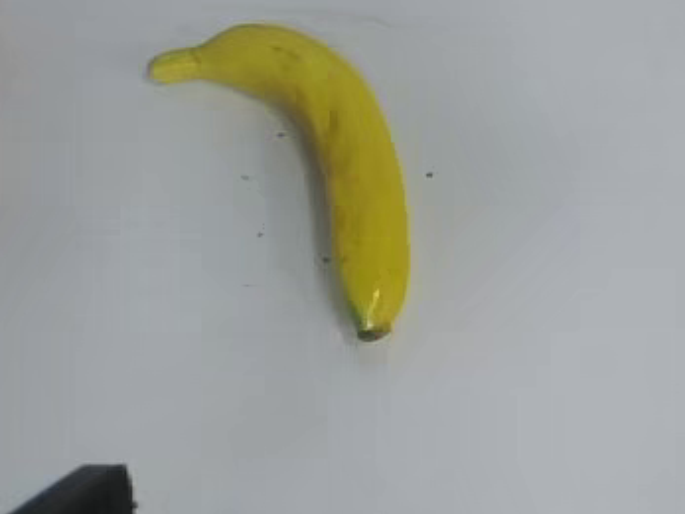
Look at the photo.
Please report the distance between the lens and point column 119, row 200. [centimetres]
47.9 centimetres
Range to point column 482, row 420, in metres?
0.414 metres
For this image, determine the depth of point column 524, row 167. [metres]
0.480 metres
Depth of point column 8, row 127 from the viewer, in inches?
19.8 inches
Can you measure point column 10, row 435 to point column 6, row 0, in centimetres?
24.1 centimetres
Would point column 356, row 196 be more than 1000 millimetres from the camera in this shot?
No
